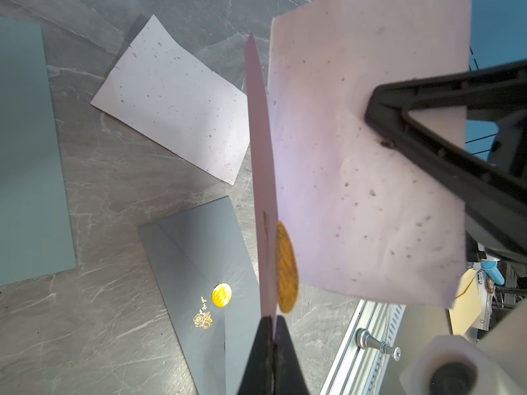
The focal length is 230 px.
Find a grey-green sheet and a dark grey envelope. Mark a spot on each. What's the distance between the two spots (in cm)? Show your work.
Grey-green sheet: pixel (5, 151), depth ≈ 19.4 cm
Dark grey envelope: pixel (198, 274), depth ≈ 26.6 cm
Difference across the image ≈ 18.6 cm
Depth difference = 26.6 - 19.4 = 7.2 cm
Straight-line distance = sqrt(difference across the image^2 + depth difference^2) = sqrt(18.6^2 + 7.2^2) = 19.9 cm
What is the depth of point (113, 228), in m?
0.23
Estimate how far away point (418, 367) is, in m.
0.09
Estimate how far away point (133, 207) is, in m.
0.24
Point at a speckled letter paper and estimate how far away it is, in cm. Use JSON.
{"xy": [360, 176], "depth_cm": 10.1}
